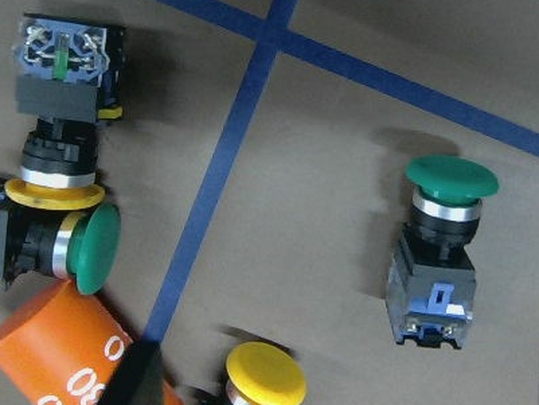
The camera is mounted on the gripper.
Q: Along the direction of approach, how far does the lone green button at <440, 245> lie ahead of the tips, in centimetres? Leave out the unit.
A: 10.0
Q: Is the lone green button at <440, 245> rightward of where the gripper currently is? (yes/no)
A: Yes
